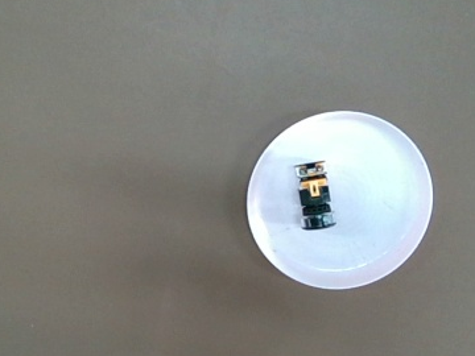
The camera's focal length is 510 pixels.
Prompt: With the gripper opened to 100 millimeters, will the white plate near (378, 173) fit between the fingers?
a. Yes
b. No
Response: b. No

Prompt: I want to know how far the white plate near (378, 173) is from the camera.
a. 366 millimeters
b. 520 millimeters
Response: b. 520 millimeters

